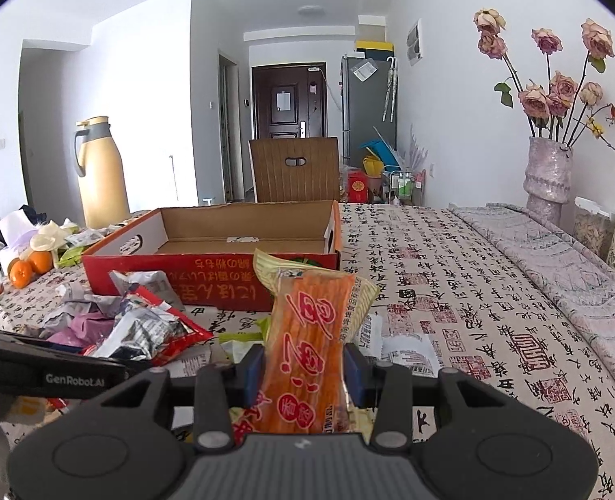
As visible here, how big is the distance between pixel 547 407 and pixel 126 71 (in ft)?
11.980

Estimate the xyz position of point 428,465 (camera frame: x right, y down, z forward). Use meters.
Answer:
(0.023, 0.039, 0.042)

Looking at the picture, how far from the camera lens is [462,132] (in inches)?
52.28

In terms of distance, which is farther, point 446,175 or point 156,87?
point 156,87

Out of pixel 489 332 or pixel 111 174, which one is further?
pixel 111 174

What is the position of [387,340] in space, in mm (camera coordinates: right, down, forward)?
(67, 75, 240)

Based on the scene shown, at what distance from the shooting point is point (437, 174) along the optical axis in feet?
5.819

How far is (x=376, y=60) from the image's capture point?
2.671 m

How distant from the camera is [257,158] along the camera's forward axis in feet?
4.132

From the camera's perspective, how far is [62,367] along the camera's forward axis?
0.352ft

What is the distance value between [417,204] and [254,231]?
1.854 m

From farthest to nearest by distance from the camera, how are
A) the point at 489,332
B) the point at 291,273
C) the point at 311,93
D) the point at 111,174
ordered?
the point at 311,93
the point at 111,174
the point at 489,332
the point at 291,273

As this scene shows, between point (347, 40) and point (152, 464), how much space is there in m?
5.250

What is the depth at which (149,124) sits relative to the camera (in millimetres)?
2573

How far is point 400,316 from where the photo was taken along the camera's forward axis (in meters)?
0.308

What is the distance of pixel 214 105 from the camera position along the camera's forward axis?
123.63 inches

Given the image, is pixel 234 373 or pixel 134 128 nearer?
pixel 234 373

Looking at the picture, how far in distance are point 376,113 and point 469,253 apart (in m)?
2.838

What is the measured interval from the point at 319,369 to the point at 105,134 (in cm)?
84.0

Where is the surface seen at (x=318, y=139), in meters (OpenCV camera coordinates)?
(0.049, -0.508, 1.319)

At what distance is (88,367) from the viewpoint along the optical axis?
0.117 m

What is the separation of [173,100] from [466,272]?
9.829 feet

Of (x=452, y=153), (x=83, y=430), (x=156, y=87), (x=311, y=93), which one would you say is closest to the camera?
(x=83, y=430)
